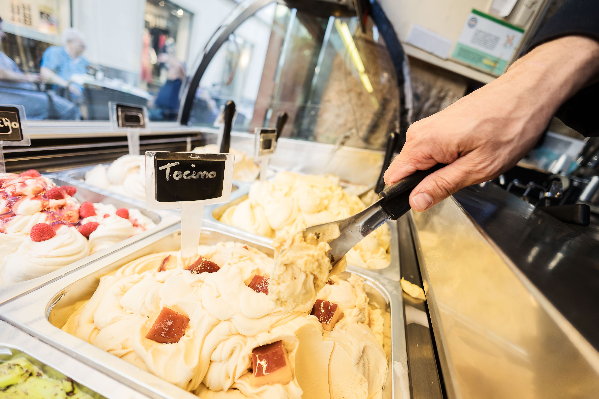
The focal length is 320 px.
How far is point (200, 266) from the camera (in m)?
0.34
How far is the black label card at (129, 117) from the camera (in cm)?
59.4
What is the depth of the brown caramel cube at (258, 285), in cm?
31.9
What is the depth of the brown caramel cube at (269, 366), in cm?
27.0
